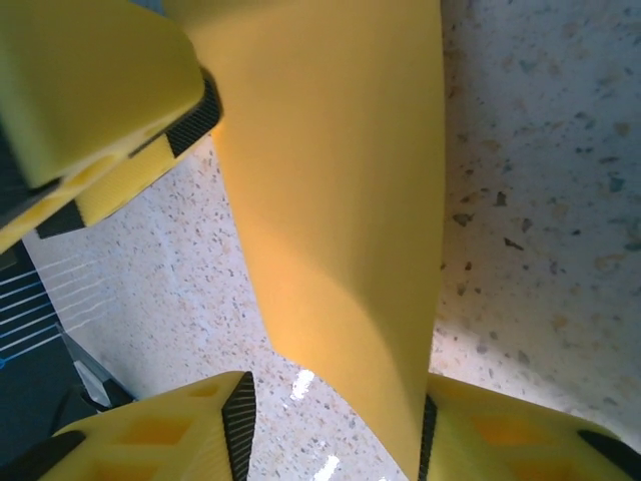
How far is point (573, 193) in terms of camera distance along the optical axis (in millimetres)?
72

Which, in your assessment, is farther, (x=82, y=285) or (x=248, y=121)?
(x=82, y=285)

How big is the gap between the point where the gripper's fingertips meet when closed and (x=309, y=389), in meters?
0.076

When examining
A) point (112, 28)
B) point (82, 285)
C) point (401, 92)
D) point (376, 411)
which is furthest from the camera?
point (82, 285)

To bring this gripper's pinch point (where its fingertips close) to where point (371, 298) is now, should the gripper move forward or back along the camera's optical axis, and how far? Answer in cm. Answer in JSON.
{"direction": "forward", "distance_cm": 2.2}

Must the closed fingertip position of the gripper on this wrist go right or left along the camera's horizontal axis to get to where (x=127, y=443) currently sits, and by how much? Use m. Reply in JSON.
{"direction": "left", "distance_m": 0.032}

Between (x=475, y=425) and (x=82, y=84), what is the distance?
86 millimetres

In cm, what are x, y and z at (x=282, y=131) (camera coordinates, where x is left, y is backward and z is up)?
(1.2, -11.6, 3.3)

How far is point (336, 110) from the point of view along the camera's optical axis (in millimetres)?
99

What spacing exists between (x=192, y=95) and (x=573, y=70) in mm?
70

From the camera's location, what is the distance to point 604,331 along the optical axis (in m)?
0.078

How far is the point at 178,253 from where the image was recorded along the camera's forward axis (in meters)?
0.200

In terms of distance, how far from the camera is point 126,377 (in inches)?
16.20

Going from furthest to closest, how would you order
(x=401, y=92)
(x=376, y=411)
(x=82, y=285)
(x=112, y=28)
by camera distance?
(x=82, y=285) → (x=376, y=411) → (x=401, y=92) → (x=112, y=28)

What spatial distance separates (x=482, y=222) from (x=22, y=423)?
0.746 m

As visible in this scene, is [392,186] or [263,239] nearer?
[392,186]

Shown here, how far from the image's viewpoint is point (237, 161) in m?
0.136

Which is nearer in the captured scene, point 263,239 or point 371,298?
point 371,298

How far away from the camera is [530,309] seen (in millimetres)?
86

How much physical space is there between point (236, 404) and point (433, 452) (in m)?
0.038

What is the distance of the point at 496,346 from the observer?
0.096 m

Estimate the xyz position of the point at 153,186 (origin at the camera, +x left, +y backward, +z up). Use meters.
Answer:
(0.082, -0.191, 0.028)

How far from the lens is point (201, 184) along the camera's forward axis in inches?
6.29

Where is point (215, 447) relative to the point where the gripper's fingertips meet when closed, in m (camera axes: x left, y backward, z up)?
(0.019, 0.029, 0.001)

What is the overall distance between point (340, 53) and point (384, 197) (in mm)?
36

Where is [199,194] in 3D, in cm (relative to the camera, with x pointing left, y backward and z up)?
(5.1, -16.4, 2.1)

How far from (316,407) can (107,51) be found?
14.7 centimetres
